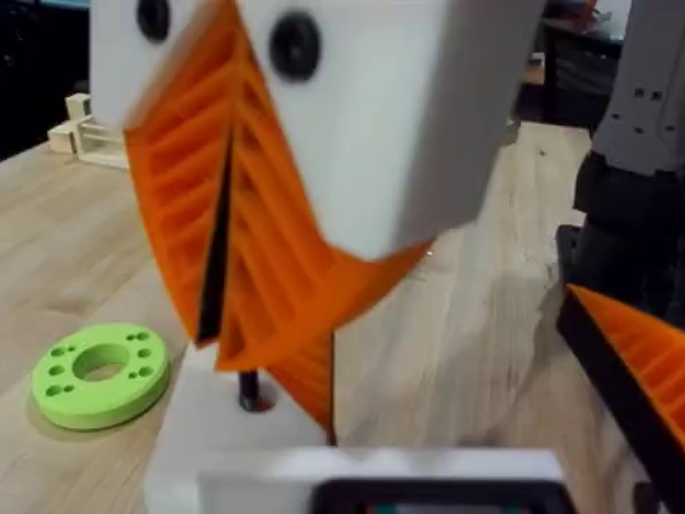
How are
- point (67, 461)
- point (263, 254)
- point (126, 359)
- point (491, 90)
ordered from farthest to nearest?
point (126, 359) > point (67, 461) > point (263, 254) > point (491, 90)

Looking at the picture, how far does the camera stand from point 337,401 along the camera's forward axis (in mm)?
363

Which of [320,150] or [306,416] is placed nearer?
[320,150]

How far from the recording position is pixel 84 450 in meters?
0.317

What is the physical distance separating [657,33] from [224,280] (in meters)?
0.363

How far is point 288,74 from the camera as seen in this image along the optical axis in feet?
0.302

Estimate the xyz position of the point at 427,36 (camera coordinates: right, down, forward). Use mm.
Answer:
(12, -32, 76)

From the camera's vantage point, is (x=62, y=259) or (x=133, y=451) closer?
(x=133, y=451)

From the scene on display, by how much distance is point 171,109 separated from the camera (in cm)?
13.0

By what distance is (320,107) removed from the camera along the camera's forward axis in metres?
0.089

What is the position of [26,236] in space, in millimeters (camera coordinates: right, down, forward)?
(-323, -21, 519)

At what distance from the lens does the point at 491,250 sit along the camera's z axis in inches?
21.55

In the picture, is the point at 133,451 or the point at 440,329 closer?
the point at 133,451

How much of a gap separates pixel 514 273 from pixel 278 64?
0.460 meters

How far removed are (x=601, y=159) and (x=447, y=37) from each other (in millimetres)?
402

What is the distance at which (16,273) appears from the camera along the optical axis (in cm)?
46.7

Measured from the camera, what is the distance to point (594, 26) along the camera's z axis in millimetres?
1967

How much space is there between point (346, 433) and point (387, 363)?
74 mm

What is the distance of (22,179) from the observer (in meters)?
0.630

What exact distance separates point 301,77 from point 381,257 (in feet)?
0.112

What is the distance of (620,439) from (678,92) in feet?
0.782

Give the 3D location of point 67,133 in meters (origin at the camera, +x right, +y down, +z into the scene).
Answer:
(-0.370, -0.166, 0.688)

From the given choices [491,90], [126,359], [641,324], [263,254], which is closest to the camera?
[491,90]
